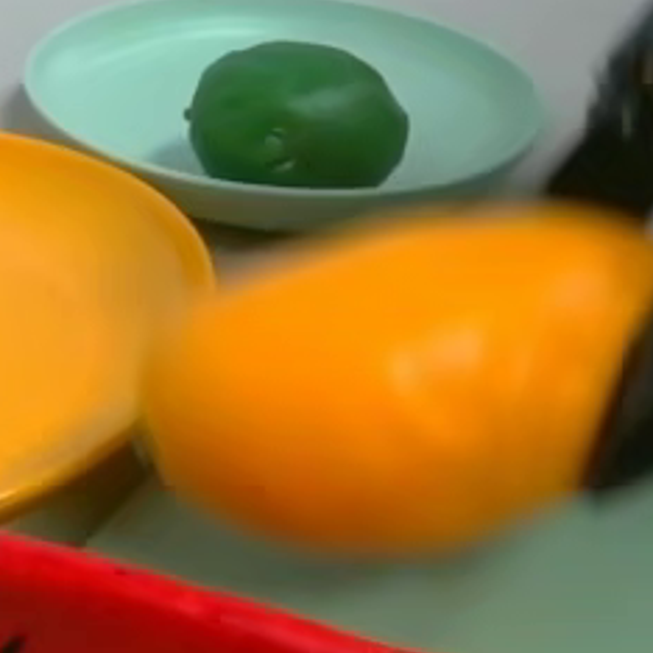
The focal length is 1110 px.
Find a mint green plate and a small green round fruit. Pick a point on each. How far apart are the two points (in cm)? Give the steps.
Mint green plate: pixel (113, 79), depth ≈ 44.3 cm
Small green round fruit: pixel (286, 113), depth ≈ 35.5 cm
Difference in the image plane ≈ 7.9 cm
Depth difference = 44.3 − 35.5 = 8.8 cm
Total distance = √(difference in the image plane² + depth difference²) = √(7.9² + 8.8²) = 11.8 cm
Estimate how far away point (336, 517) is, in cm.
17.8
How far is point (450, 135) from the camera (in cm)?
41.3
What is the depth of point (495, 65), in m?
0.44
